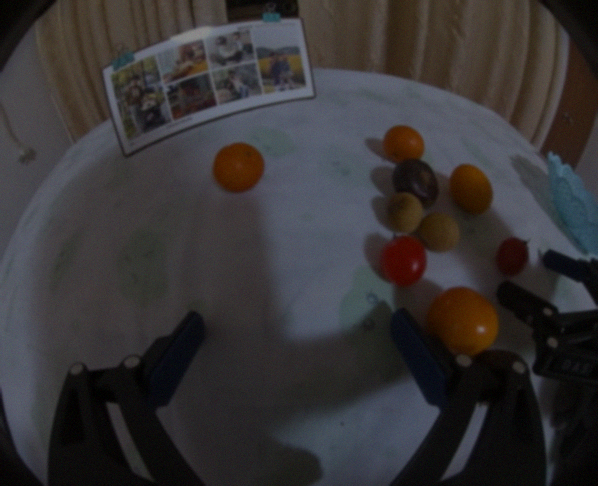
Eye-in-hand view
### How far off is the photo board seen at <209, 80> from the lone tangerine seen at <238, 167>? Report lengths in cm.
20

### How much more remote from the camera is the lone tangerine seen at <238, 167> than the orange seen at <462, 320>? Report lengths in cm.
7

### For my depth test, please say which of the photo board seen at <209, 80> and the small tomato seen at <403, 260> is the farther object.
photo board

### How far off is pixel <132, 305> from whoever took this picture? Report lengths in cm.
12

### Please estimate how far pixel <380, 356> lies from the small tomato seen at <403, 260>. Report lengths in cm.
5

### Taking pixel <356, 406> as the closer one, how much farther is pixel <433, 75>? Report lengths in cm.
41

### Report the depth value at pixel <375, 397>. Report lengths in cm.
9

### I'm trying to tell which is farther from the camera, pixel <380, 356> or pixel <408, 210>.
pixel <408, 210>

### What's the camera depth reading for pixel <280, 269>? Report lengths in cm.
13

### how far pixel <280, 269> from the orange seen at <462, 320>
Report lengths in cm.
10

